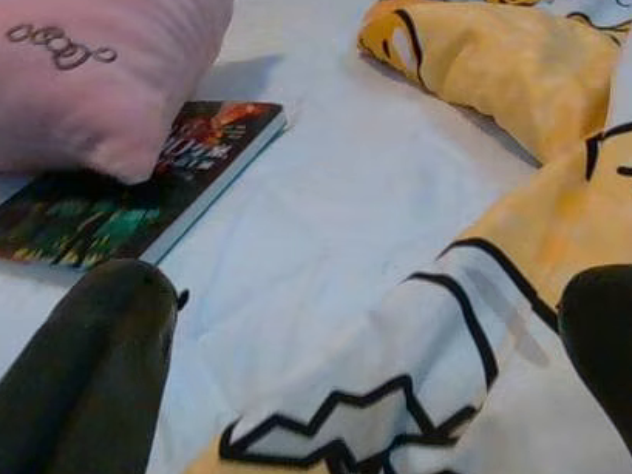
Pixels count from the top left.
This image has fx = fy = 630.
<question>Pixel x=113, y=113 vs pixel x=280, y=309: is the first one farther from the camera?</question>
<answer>yep</answer>
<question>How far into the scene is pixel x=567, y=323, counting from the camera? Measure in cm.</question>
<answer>10.4 cm</answer>
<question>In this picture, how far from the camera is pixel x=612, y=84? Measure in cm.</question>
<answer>32.7 cm</answer>
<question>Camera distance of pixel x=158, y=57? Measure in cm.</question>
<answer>40.6 cm</answer>
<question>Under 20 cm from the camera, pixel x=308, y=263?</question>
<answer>nope</answer>
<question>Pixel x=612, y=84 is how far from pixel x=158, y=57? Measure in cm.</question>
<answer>27.0 cm</answer>
